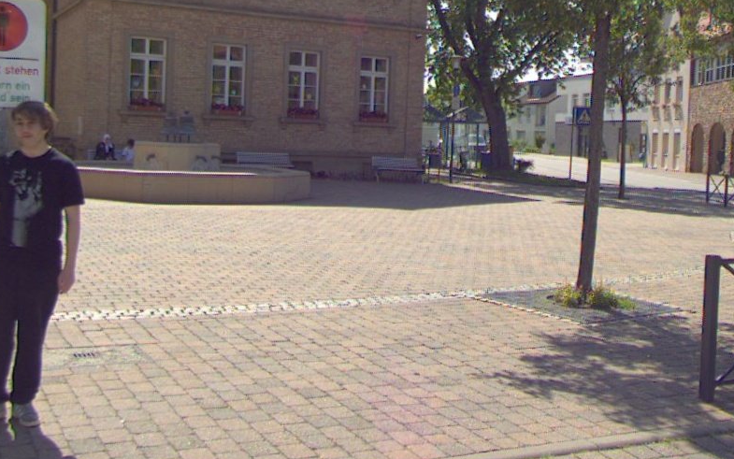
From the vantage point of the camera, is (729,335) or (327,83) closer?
(729,335)

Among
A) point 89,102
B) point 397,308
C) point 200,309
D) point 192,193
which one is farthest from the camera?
point 89,102

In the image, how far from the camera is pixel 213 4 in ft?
90.9

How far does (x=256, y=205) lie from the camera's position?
55.8 feet

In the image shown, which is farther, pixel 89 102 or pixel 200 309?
pixel 89 102

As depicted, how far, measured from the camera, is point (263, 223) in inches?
569

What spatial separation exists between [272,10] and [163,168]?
11.4 meters

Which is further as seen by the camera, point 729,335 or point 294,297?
point 294,297

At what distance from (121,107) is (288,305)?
65.2 ft

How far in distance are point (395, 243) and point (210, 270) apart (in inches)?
150

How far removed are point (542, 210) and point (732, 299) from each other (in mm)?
9451

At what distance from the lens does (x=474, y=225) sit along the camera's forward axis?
1576 cm

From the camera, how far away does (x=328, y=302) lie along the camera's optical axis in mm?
8467

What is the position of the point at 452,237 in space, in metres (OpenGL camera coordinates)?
(1.30, -0.11, -14.03)

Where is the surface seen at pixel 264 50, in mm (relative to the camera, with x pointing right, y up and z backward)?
(-3225, 5402, -28711)

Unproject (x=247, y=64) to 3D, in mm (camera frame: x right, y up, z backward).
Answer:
(-3737, 4934, -28490)

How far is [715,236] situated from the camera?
16.6 metres

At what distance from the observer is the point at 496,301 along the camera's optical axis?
350 inches

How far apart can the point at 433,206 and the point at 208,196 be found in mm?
4651

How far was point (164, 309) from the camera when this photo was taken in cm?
792

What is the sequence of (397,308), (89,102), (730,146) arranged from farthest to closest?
(730,146), (89,102), (397,308)

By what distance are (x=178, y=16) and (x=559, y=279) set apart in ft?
67.6

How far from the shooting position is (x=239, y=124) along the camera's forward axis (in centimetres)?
2859
